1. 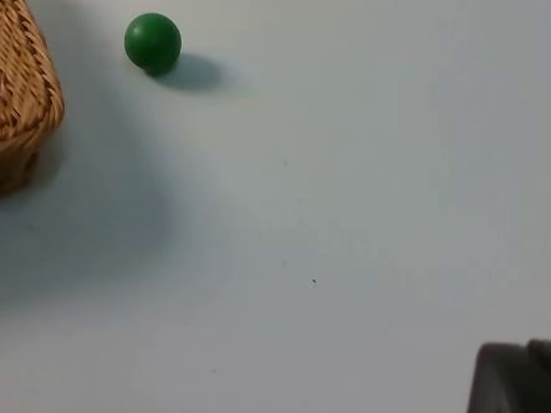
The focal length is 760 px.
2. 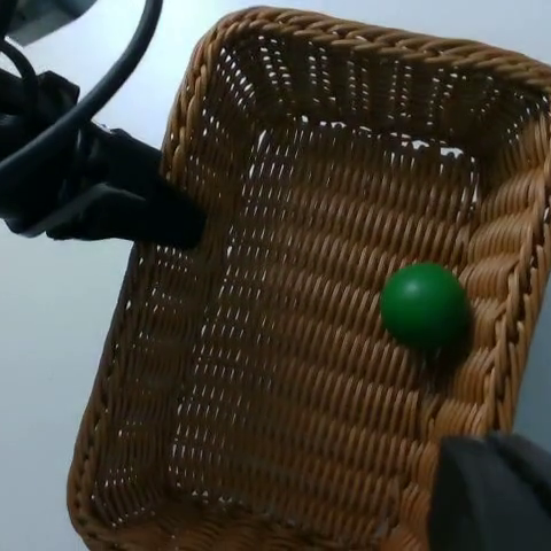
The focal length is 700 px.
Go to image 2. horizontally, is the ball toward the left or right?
Right.

